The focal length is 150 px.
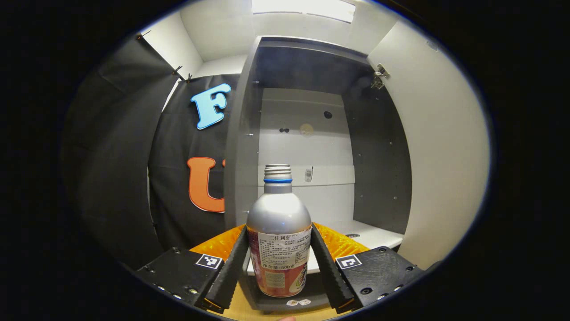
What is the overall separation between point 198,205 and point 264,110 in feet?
1.77

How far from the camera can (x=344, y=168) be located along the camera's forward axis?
0.47 meters

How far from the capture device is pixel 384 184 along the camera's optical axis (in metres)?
0.31

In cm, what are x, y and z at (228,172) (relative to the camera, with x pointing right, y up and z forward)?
(-6.9, -1.7, 16.6)

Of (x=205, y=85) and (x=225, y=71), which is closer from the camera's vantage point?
(x=205, y=85)

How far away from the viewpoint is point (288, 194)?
116 mm

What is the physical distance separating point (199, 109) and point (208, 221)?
0.70 m

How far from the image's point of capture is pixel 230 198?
16.0 cm

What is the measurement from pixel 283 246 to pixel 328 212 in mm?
387

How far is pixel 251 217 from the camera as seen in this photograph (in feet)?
0.35

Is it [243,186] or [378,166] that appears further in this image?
[378,166]

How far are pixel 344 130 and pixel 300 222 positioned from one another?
0.50 meters

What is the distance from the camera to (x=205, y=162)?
599 mm

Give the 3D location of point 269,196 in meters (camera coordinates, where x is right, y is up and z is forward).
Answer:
(-0.012, -0.034, 0.114)

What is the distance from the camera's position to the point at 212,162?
0.60 m

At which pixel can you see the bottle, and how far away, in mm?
[278, 236], 93 mm

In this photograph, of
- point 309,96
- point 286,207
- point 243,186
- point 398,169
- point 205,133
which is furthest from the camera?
point 205,133

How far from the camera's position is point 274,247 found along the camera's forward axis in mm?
93
